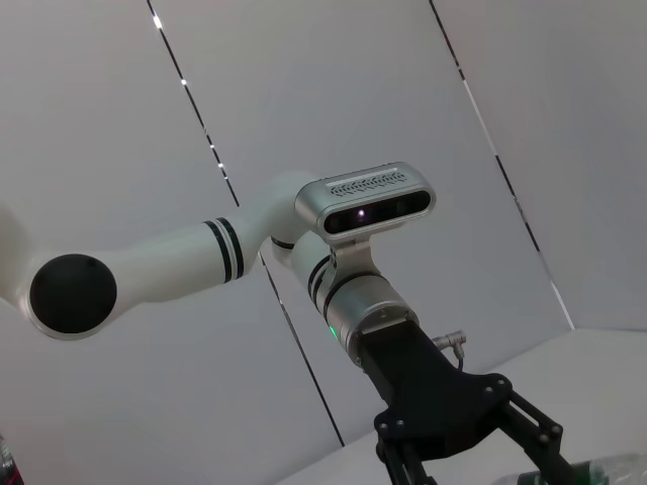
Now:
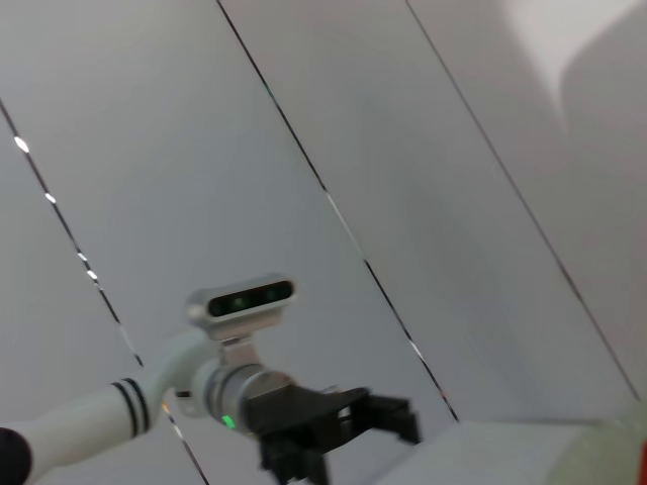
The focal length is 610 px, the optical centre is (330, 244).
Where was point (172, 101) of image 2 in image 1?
out of view
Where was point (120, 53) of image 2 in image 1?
out of view
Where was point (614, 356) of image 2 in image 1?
out of view
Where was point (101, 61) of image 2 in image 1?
out of view
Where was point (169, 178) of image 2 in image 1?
[284, 27]
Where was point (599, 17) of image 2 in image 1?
out of view
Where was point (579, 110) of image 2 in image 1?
out of view
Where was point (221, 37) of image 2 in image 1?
out of view
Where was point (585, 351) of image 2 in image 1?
out of view
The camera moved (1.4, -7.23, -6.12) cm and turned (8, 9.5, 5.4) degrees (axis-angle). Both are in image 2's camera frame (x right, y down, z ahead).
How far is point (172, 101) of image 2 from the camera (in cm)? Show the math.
Match in image 1: out of view, so can't triangulate
Depth by eye: about 100.9 cm
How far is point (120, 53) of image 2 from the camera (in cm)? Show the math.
Match in image 1: out of view, so can't triangulate
Depth by eye: about 99.7 cm
